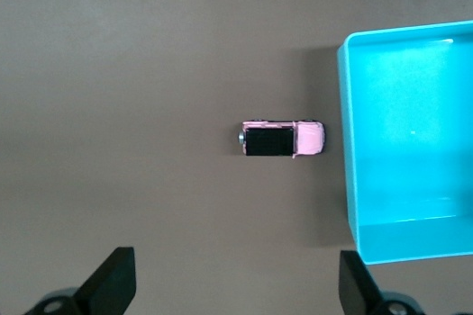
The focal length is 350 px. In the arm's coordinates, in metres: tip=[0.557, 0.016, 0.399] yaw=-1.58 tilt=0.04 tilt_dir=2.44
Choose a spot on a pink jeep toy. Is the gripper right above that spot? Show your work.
Pink jeep toy: at (281, 139)
Spot straight below the gripper: (259, 134)
Gap right in the image ≈ 0.032 m
Gap up in the image ≈ -0.009 m
Image right, in the arm's axes = (cos(yaw), sin(yaw)) = (cos(-1.58), sin(-1.58)) = (-0.009, -1.000)
Image up, in the arm's axes = (-sin(yaw), cos(yaw)) = (1.000, -0.009)
Move = gap right * image right + gap up * image up = 0.032 * (-0.009, -1.000) + (-0.009) * (1.000, -0.009) = (-0.009, -0.032) m
Goal = tip + move = (0.557, 0.016) + (-0.009, -0.032) = (0.548, -0.016) m
Length of the move = sqrt((-0.009)^2 + (-0.032)^2) = 0.033 m
Lined up (within 0.02 m)? 0.033 >= 0.02, so no
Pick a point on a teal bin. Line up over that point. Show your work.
Teal bin: at (349, 146)
Spot straight below the gripper: (259, 134)
Gap right in the image ≈ 0.130 m
Gap up in the image ≈ -0.017 m
Image right, in the arm's axes = (cos(yaw), sin(yaw)) = (cos(-1.58), sin(-1.58)) = (-0.009, -1.000)
Image up, in the arm's axes = (-sin(yaw), cos(yaw)) = (1.000, -0.009)
Move = gap right * image right + gap up * image up = 0.130 * (-0.009, -1.000) + (-0.017) * (1.000, -0.009) = (-0.018, -0.130) m
Goal = tip + move = (0.557, 0.016) + (-0.018, -0.130) = (0.539, -0.114) m
Length of the move = sqrt((-0.018)^2 + (-0.130)^2) = 0.131 m
Lined up before the move (within 0.02 m)? 0.131 >= 0.02, so no
